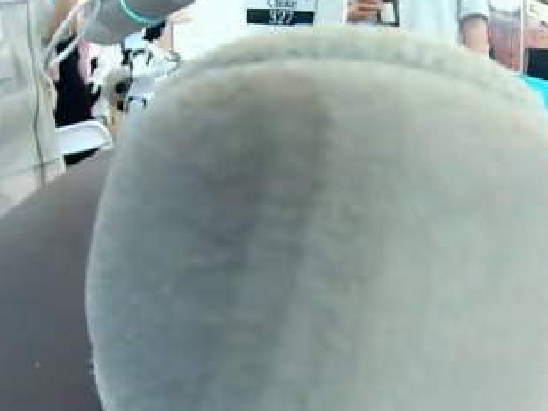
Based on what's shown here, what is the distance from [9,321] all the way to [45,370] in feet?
0.25

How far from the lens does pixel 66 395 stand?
0.14m

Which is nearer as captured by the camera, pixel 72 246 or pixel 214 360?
pixel 214 360

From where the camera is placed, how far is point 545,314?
38 mm

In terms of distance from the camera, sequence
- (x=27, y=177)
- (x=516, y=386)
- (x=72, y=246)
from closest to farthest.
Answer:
(x=516, y=386) < (x=72, y=246) < (x=27, y=177)

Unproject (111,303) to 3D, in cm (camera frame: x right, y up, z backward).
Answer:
(-2.3, -1.3, -4.8)

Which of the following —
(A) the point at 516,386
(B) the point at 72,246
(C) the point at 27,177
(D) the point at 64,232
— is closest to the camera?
(A) the point at 516,386

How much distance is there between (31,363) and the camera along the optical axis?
163 mm

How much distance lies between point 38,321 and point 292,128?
23.7cm

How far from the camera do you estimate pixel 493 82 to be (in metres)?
0.04

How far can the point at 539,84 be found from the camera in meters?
0.29

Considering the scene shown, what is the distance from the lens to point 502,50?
4.50 metres

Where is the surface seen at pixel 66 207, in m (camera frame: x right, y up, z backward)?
(-0.268, 0.010, -0.435)

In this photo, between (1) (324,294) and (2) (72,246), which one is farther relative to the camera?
(2) (72,246)

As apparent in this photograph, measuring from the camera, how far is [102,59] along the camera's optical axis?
3.83 m

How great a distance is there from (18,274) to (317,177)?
1.070 feet

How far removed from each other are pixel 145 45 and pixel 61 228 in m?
2.94

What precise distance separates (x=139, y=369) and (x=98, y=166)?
70.3cm

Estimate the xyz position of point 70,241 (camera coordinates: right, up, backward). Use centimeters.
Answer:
(-19.7, -2.5, -32.4)

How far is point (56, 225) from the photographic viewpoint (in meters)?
0.38

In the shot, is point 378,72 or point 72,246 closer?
point 378,72

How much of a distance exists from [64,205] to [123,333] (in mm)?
477

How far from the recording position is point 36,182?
2.761 feet
